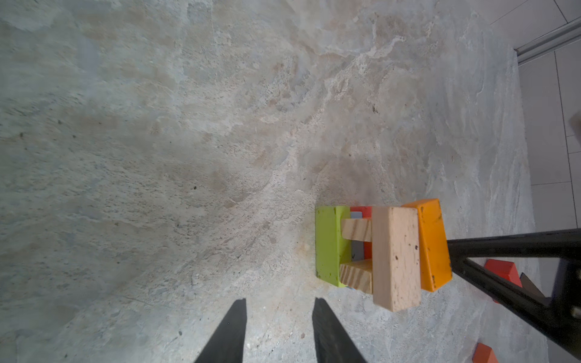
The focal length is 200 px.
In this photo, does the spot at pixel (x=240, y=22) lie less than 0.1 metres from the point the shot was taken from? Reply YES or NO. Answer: NO.
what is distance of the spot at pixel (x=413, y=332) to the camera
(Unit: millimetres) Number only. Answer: 241
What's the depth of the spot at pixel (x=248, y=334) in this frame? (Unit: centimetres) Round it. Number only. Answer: 15
